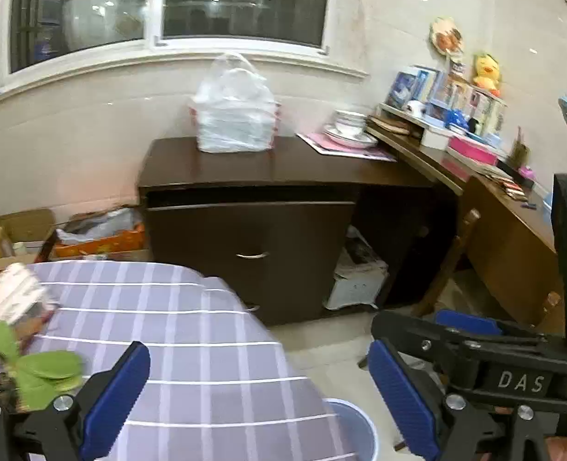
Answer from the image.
Operator: Range to the dark cabinet at (255, 242)?
Robot: approx. 30.7 inches
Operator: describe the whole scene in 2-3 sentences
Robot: The view looks across a table with a purplish checked cloth toward a dark cabinet under a window, with a bagged item and some bowls on top. To the right is a wooden desk with a shelf of books and a yellow duck toy. Black gripper parts with blue pads come in from the bottom.
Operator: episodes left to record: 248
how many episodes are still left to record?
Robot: 248 episodes
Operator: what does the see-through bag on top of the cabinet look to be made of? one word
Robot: plastic
Operator: Checking: how far is the white plastic bag at (233, 112) from my camera right now?
Robot: approx. 29.9 inches
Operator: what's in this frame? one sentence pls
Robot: A room with a table under a checked cloth, a dark cabinet below a window, a cluttered desk on the right, and black gripper parts at the bottom edge.
